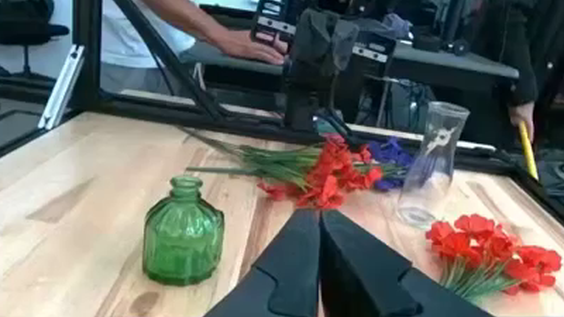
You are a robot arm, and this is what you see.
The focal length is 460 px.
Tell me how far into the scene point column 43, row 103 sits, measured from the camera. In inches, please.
30.1 in

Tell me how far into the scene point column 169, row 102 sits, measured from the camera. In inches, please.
32.2 in

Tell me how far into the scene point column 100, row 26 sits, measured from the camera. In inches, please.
28.2 in

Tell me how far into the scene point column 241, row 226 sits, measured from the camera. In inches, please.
19.1 in

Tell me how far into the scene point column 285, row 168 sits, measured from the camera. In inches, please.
23.2 in

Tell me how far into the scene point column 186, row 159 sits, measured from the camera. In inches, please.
25.0 in

